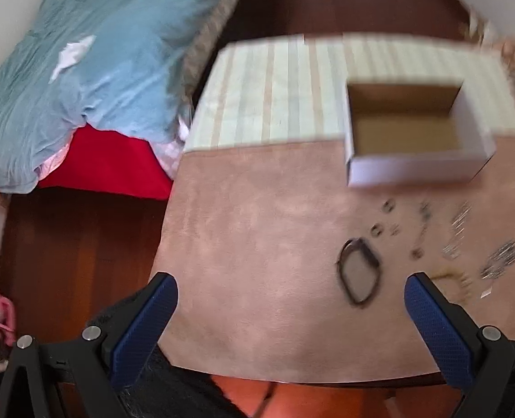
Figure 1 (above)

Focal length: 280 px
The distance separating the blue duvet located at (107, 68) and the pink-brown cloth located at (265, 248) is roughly 39.7 cm.
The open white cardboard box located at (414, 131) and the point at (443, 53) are 21.8 cm apart.
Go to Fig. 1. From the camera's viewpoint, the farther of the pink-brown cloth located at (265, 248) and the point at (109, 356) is the pink-brown cloth located at (265, 248).
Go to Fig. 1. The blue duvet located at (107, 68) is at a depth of 38.1 cm.
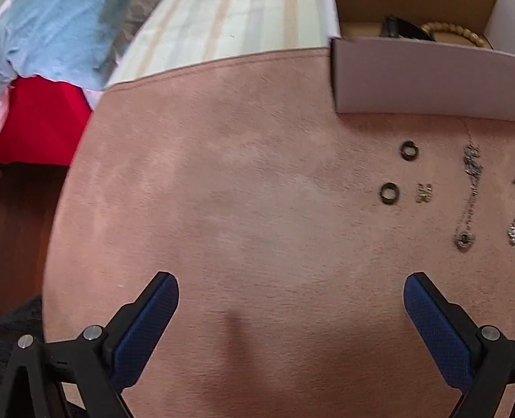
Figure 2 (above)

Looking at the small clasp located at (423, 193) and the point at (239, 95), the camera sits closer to the small clasp located at (423, 193).
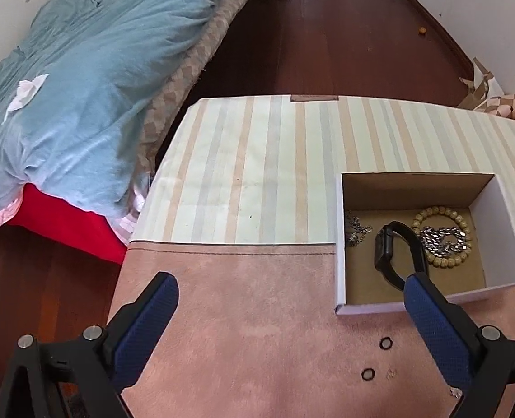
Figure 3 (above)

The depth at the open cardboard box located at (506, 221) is 18.6 cm.
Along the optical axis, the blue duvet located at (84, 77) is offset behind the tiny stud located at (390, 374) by 11.7 cm.
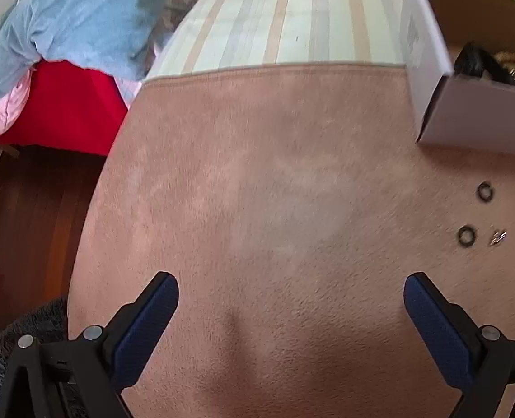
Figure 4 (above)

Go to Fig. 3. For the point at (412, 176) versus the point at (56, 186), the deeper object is the point at (56, 186).
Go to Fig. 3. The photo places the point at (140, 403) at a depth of 23.2 cm.
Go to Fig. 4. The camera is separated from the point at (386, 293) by 14.2 cm.
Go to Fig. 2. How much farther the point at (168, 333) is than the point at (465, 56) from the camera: 6.2 cm.
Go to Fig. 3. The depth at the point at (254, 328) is 25.8 cm.
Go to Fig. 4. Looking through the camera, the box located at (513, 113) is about 9.7 cm away.
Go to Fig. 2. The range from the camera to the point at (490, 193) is 13.8 cm.
